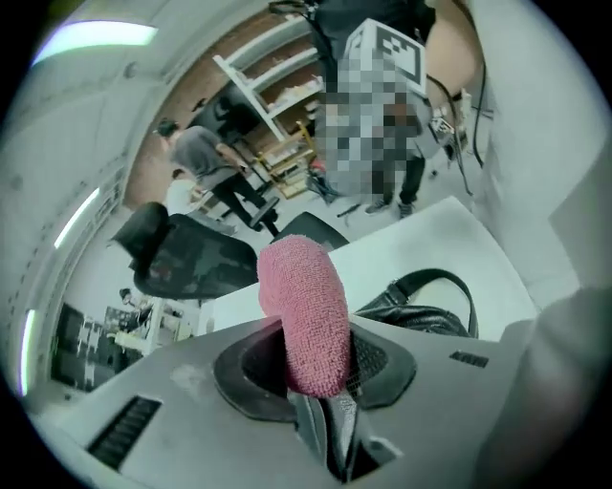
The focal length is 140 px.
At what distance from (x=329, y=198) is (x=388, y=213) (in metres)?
0.641

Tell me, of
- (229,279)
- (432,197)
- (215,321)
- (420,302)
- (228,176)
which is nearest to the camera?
(420,302)

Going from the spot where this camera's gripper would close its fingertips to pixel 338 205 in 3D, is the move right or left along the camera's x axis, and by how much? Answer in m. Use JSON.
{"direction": "right", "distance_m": 0.289}

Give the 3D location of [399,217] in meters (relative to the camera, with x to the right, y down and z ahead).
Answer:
(0.722, -0.208, 1.044)

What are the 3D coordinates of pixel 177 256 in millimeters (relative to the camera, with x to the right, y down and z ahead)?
(-479, 49, 419)

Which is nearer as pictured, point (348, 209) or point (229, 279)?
point (229, 279)

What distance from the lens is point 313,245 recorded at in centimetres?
10.3

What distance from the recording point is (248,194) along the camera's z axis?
1.484 metres

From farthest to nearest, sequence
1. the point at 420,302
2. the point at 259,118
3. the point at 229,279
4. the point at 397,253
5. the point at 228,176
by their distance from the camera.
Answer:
the point at 259,118, the point at 228,176, the point at 229,279, the point at 397,253, the point at 420,302

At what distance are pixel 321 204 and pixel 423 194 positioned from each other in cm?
102.3

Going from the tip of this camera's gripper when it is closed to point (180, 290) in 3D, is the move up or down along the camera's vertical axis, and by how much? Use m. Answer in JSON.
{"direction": "down", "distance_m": 0.093}

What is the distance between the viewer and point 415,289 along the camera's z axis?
18.3 cm

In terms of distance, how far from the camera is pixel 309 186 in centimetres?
136.4

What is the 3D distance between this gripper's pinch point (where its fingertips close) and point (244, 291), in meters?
0.327

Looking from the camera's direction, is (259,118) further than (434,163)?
Yes

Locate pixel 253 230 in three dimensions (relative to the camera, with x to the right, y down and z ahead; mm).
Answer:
(-810, -184, 2040)

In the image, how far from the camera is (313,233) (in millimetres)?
801

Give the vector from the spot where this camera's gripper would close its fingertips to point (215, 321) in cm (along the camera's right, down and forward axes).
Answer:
(-29.1, 18.5, 25.3)

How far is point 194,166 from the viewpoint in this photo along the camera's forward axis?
1046 mm

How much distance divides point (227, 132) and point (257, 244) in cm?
172.1

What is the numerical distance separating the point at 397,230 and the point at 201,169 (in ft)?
5.247

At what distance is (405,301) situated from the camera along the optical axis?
0.597ft

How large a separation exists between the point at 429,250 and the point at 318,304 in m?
0.232

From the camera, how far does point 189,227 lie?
0.576m

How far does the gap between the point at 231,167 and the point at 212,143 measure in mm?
298

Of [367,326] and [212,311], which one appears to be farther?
[212,311]

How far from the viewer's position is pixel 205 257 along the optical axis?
0.525 m
